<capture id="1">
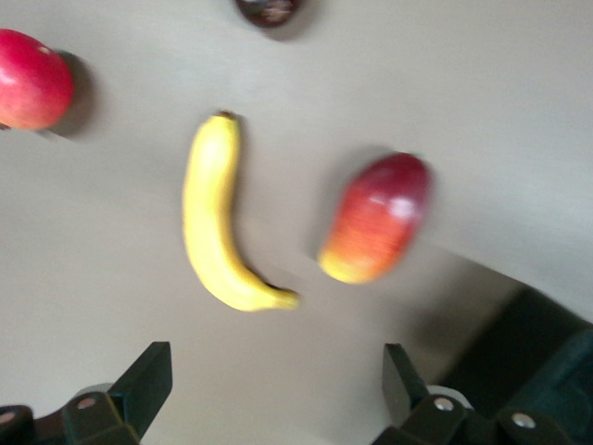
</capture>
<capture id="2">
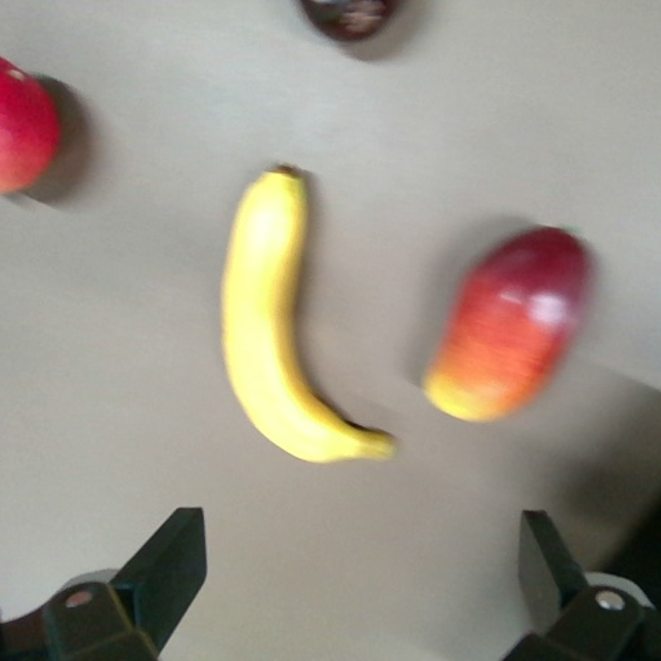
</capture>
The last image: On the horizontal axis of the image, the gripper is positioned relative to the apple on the right.
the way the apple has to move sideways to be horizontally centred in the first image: right.
